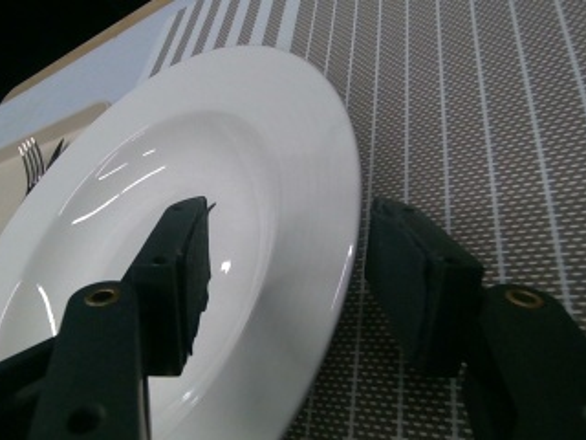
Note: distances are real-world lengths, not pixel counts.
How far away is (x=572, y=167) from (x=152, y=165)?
17.3 cm

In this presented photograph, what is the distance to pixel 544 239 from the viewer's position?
0.112m

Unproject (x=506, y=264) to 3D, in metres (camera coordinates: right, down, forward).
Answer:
(0.057, 0.012, 0.113)

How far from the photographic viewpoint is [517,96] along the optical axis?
0.137m

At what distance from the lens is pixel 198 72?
0.185 meters

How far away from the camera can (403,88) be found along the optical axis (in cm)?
16.4

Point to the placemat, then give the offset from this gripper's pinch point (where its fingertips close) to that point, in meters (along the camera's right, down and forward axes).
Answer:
(513,110), offset (0.072, -0.042, 0.022)

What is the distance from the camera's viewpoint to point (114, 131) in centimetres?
20.8

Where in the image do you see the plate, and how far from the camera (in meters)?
(273, 138), 0.140 meters

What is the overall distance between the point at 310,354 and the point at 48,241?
0.175 meters

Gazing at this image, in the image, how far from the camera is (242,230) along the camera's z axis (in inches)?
6.41

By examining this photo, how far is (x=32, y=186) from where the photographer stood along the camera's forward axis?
0.307 meters

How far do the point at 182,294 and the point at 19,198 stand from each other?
1.042 ft

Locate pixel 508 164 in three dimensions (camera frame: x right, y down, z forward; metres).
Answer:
(0.065, -0.017, 0.127)

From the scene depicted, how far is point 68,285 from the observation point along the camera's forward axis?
194 mm

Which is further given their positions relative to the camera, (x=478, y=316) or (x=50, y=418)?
(x=478, y=316)

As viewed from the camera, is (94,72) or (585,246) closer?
(585,246)

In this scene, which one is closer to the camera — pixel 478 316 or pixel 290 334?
pixel 478 316

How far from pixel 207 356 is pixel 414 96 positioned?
12.4 cm
